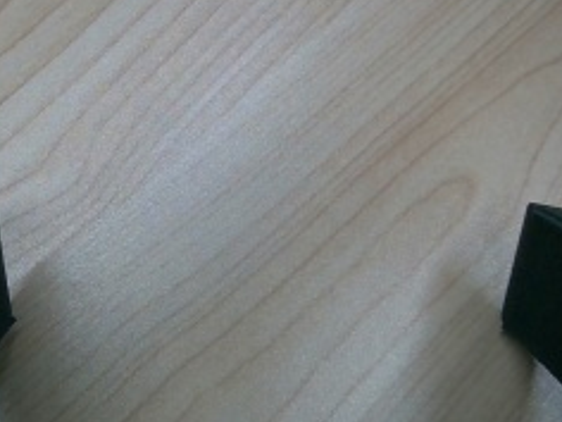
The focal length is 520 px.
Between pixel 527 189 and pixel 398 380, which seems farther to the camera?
pixel 527 189

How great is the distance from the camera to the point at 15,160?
104 millimetres

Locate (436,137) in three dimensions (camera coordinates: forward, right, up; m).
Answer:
(0.118, 0.033, 0.016)

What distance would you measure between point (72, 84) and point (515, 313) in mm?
101

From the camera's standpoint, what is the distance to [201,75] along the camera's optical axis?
0.12 metres

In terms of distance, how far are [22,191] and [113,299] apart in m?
0.03

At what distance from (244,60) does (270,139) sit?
2.2 centimetres

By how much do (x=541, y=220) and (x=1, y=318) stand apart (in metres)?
0.09

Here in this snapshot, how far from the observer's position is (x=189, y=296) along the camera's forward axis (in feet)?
0.32

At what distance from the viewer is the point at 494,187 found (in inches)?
4.50

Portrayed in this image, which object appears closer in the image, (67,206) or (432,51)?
(67,206)

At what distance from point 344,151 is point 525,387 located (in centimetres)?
5.6

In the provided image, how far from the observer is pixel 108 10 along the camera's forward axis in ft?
0.41

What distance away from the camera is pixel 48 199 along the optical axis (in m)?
0.10

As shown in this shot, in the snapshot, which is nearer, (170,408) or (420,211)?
(170,408)

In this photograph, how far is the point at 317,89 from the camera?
12.0 cm

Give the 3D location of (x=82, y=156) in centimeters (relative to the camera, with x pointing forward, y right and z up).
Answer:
(10.6, -4.3, 1.2)

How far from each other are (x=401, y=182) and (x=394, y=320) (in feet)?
0.10

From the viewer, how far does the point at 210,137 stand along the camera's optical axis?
0.11 meters

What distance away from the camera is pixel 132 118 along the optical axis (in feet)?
0.37

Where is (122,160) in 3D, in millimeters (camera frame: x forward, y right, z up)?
(107, -34, 11)
